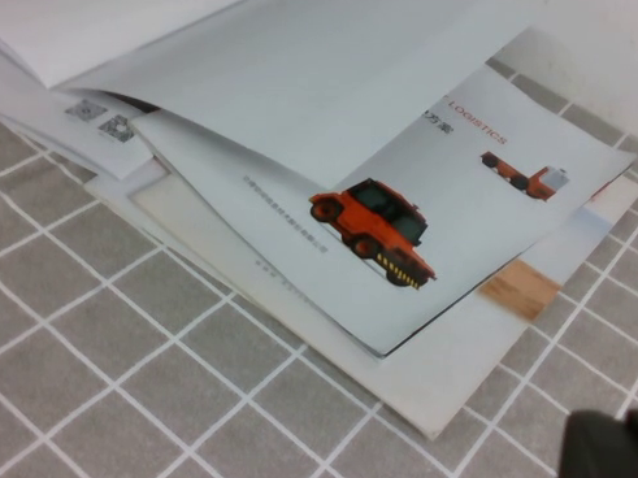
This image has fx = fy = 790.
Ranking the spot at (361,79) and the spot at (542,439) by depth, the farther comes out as the spot at (361,79).
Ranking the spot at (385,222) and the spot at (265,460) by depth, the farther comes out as the spot at (385,222).
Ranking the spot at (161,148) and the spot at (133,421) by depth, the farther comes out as the spot at (161,148).
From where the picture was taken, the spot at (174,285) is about 41.0 cm away.
